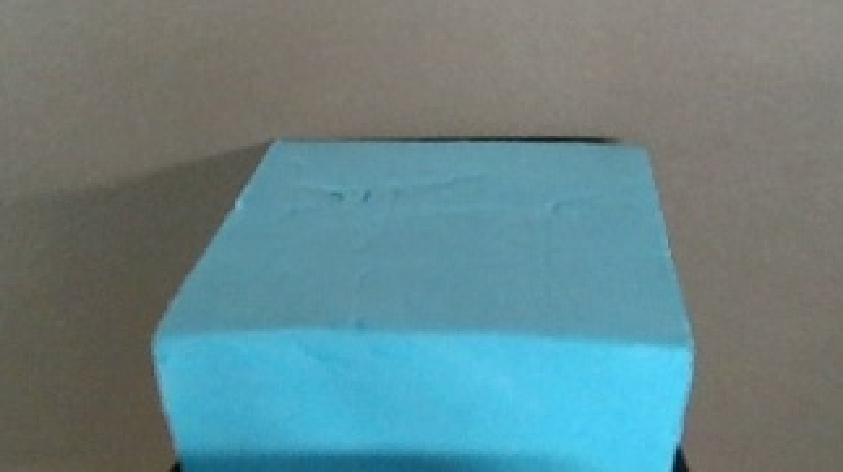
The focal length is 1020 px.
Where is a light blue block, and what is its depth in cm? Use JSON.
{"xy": [426, 340], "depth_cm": 11.2}
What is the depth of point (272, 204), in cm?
14.0
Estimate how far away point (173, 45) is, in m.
0.158
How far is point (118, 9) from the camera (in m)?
0.155
